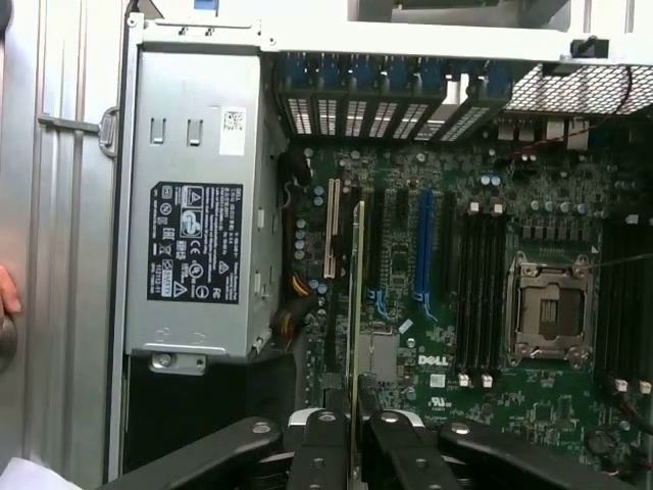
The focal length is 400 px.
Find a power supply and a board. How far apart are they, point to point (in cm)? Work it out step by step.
Power supply: at (194, 204), depth ≈ 21.6 cm
Board: at (489, 408), depth ≈ 35.8 cm
Difference in the image plane ≈ 27.4 cm
Depth difference = 35.8 − 21.6 = 14.2 cm
Distance = √(difference in the image plane² + depth difference²) = √(27.4² + 14.2²) = 30.9 cm
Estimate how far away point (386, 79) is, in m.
0.245
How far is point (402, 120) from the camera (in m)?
0.302
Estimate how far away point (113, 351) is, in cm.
21.5
